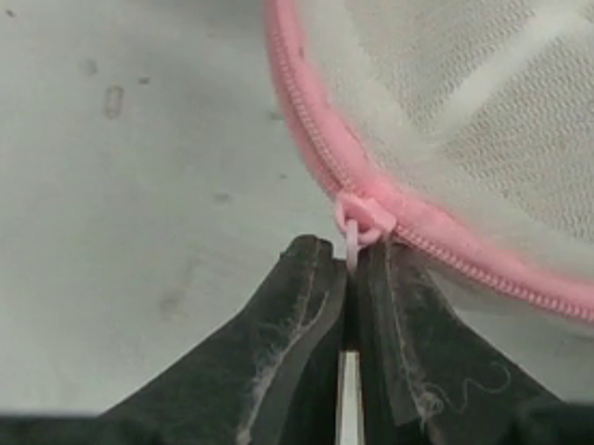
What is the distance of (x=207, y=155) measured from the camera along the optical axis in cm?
29.6

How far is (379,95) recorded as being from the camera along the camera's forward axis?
5.84 inches

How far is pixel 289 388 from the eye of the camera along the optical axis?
89mm

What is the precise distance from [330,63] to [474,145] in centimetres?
2.7

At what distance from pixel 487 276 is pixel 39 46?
225 mm

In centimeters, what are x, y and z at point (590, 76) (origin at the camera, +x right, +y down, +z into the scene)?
(4.9, -2.4, 15.0)

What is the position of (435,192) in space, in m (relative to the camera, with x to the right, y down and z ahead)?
(0.022, -0.005, 0.145)

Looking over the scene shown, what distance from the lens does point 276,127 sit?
11.59 inches

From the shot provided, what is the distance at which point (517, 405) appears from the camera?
0.269 ft

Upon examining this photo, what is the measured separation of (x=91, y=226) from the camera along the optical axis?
11.73 inches

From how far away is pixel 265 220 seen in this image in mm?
286

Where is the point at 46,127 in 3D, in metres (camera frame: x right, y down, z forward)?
(-0.082, -0.032, 0.313)

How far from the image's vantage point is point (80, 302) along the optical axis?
0.955ft

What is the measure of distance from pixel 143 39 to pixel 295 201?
0.08m

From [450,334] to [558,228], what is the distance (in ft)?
0.17

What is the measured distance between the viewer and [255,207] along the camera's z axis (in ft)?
0.94

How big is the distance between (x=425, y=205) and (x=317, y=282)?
28 millimetres
